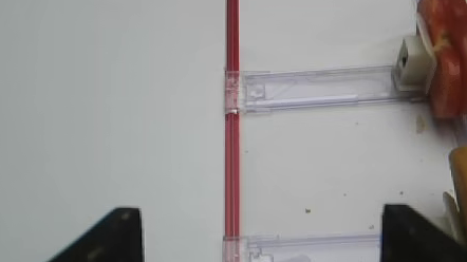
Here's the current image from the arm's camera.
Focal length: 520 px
Relative to the gripper, the red strip @ column 232, row 170 is on the left.
The fingertips would draw even with the red strip @ column 232, row 170 after a forward move of 23.1 centimeters.
